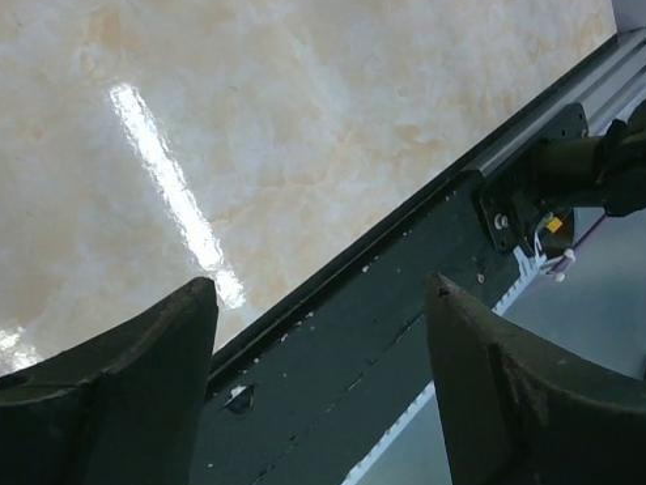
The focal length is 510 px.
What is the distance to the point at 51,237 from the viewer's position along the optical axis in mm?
235

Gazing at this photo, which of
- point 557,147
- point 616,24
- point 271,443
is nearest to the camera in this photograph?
point 271,443

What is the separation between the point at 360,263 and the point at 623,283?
16.80 inches

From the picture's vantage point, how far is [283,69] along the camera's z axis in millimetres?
307

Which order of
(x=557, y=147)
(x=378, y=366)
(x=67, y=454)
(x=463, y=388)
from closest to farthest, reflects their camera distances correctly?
(x=67, y=454) → (x=463, y=388) → (x=378, y=366) → (x=557, y=147)

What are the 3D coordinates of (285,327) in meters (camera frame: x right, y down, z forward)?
(-0.023, 0.053, 0.321)

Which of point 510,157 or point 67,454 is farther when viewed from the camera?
point 510,157

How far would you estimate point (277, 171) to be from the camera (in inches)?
12.19

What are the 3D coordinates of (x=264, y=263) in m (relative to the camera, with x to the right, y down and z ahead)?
(-0.035, 0.012, 0.309)

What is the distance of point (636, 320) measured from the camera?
647mm

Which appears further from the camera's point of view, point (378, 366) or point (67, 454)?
point (378, 366)

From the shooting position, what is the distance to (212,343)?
5.64 inches

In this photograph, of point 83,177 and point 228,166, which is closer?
point 83,177

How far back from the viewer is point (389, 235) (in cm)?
37.3

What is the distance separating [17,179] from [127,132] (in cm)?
5.5

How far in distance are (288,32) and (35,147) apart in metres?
0.160

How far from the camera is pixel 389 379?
1.225ft

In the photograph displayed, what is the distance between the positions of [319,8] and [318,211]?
0.130 metres

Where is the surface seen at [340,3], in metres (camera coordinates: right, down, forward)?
(0.012, -0.158, 0.331)

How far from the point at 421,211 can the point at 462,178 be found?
54mm

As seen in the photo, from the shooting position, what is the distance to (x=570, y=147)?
437 millimetres

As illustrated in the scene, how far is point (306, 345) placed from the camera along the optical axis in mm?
329

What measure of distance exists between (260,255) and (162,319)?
199 mm
